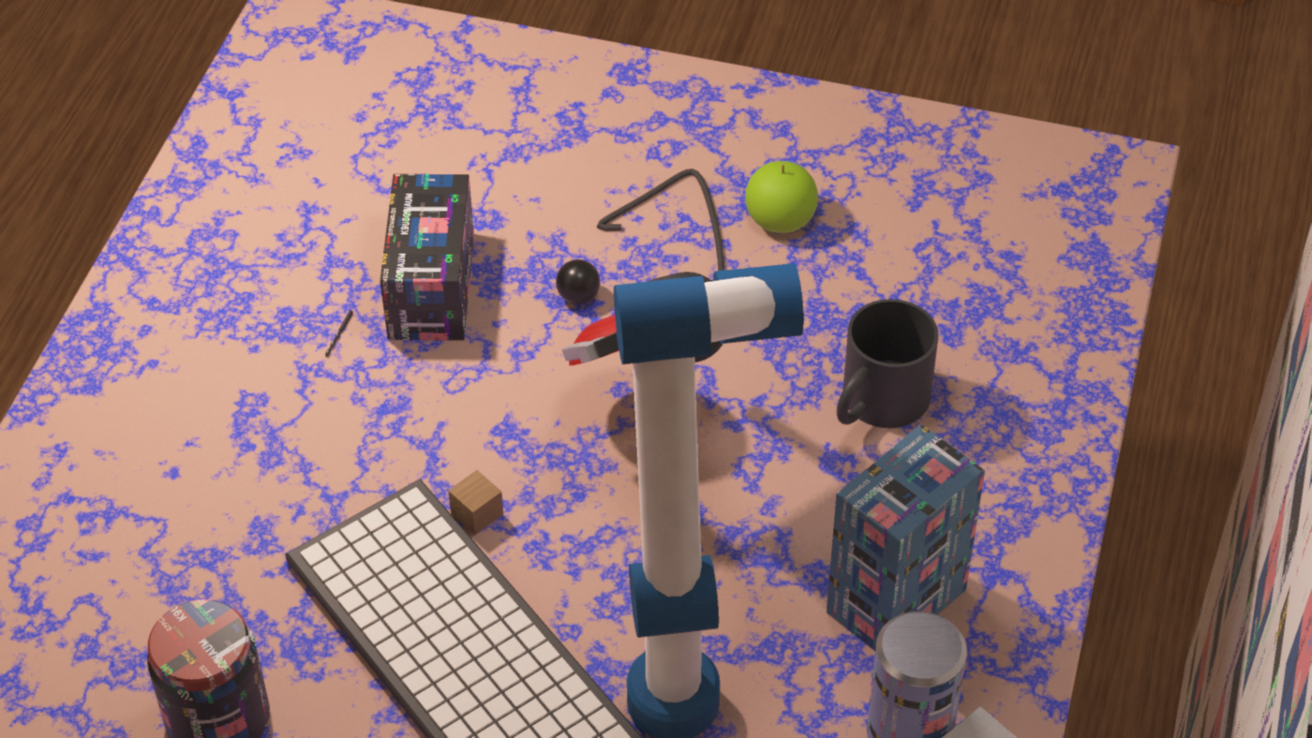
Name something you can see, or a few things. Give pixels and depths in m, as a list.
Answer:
- jar [207,672]: 1.782 m
- box [427,257]: 2.098 m

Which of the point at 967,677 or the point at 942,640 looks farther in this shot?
the point at 967,677

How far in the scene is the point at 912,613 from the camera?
5.901 feet

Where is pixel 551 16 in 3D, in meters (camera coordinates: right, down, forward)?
(-0.157, -0.530, 3.665)

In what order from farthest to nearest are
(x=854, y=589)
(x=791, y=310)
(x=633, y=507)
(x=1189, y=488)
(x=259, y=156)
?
1. (x=1189, y=488)
2. (x=259, y=156)
3. (x=633, y=507)
4. (x=854, y=589)
5. (x=791, y=310)

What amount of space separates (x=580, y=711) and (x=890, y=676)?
0.253m

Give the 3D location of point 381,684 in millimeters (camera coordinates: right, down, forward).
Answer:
(-214, 246, 1905)

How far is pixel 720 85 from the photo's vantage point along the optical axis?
2.349 m

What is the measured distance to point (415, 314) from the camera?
2.112 metres

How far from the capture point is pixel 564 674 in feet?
6.201

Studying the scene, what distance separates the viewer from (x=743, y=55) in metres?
3.606

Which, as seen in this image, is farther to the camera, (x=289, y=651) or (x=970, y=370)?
(x=970, y=370)

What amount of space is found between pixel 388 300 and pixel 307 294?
0.110 metres

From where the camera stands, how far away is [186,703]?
1795mm

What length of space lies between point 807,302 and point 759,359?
3.12 inches

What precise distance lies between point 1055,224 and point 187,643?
89.4cm

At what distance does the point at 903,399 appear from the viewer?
2044 mm

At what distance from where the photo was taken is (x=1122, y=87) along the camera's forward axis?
355.8 cm
